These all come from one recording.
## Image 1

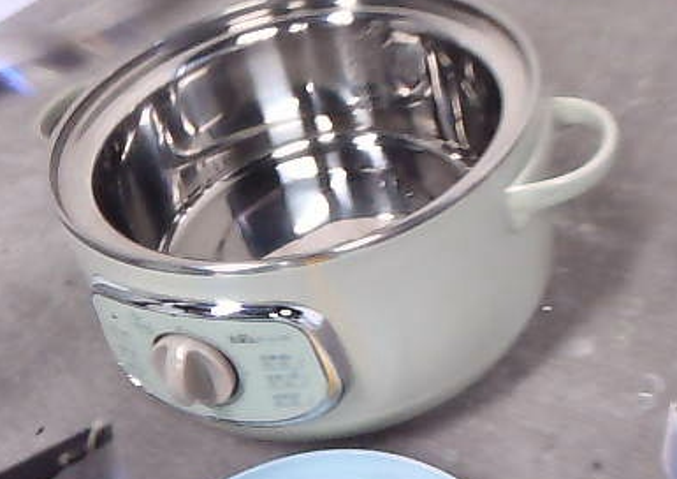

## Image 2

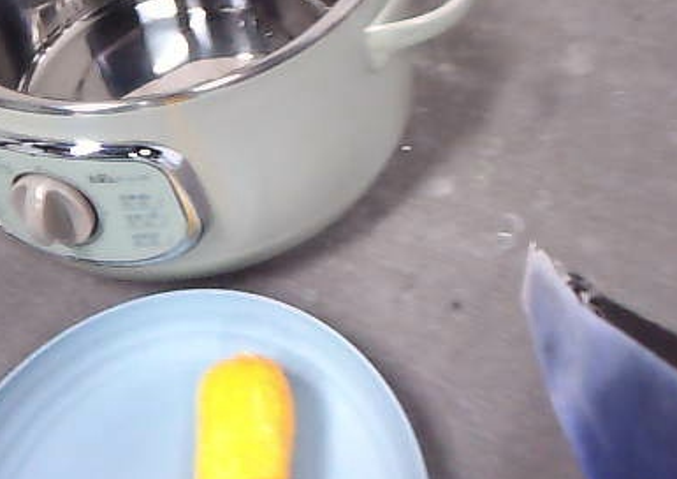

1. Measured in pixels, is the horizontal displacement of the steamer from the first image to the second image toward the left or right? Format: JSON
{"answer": "left"}
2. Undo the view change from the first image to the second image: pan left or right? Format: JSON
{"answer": "left"}
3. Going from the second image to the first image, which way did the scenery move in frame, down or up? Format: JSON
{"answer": "down"}
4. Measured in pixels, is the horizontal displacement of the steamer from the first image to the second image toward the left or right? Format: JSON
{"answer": "left"}
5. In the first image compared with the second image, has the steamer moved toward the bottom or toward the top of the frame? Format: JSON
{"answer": "toward the bottom"}
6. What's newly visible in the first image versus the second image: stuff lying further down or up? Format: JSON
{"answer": "up"}
